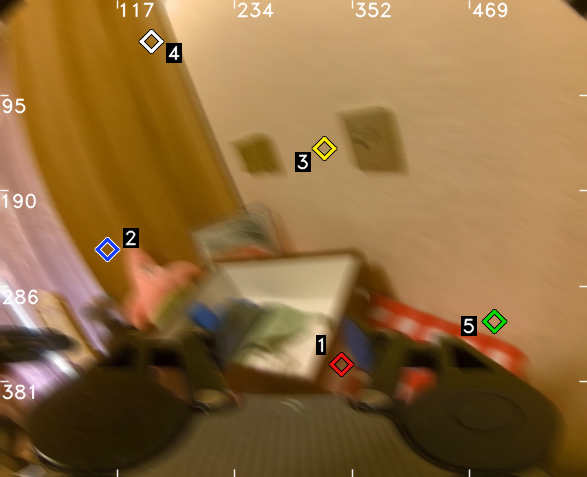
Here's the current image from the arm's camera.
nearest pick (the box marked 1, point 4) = The box marked 1
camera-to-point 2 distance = 0.632 metres
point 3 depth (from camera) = 0.425 metres
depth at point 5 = 0.313 metres
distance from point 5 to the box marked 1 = 0.236 metres
